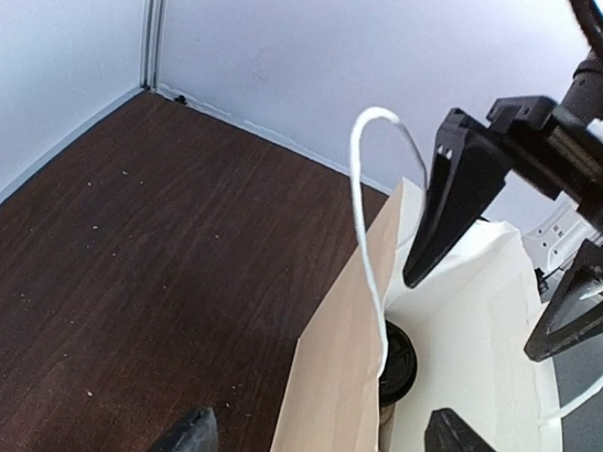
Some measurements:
1. Could you estimate how far point (537, 3) is from the camera?
a: 16.3 in
b: 28.2 in
a
2. How far back from the lens is point (444, 366)?
a: 6.9 in
b: 11.2 in
b
3. How much distance separates the camera from point (506, 343)?
a: 14.3 in
b: 5.4 in
c: 23.2 in
d: 8.8 in
d
4. Give me the range from the camera to point (108, 198).
a: 19.3 in
b: 9.5 in
c: 39.4 in
d: 4.6 in
a
5. Need depth of point (25, 181) from the camera.
a: 9.1 in
b: 18.3 in
b
